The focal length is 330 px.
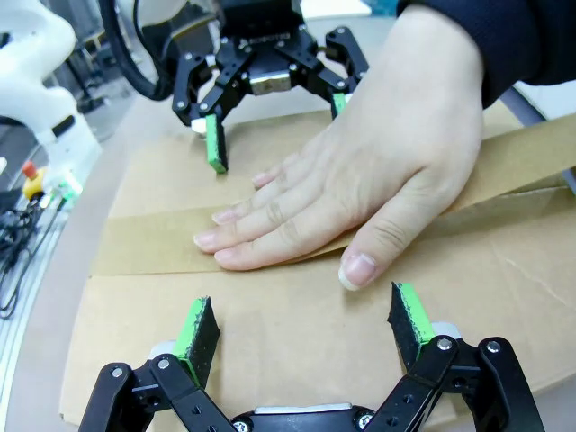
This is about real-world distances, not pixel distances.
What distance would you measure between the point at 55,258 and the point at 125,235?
247mm

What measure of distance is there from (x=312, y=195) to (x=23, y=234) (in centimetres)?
75.3

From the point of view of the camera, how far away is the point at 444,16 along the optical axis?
12.4 centimetres

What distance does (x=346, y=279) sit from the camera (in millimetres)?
140

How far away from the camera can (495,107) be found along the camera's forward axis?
24.5 cm

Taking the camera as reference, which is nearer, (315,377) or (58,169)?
(315,377)

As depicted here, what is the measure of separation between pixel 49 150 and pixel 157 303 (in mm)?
582

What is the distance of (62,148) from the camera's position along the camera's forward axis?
20.97 inches

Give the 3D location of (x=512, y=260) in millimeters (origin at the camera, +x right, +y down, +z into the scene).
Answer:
(118, 20, 143)

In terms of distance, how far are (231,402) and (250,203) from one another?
0.353ft

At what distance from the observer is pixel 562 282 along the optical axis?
0.421ft

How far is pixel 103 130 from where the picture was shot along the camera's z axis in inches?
90.06

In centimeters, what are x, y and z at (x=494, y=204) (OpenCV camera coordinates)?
(12.7, -1.1, 17.5)

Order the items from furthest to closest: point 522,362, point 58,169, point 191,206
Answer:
point 58,169 → point 191,206 → point 522,362

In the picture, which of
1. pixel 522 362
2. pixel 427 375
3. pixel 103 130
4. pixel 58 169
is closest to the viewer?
pixel 427 375

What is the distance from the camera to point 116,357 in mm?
143

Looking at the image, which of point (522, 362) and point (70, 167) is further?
point (70, 167)

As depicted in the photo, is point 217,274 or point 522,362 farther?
point 217,274

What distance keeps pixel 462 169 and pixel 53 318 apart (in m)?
0.40

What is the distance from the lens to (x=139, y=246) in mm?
192

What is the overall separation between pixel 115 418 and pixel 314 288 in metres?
0.11

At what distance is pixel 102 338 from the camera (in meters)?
0.15

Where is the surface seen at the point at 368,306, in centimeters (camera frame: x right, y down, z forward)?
(3.8, 4.0, 14.9)
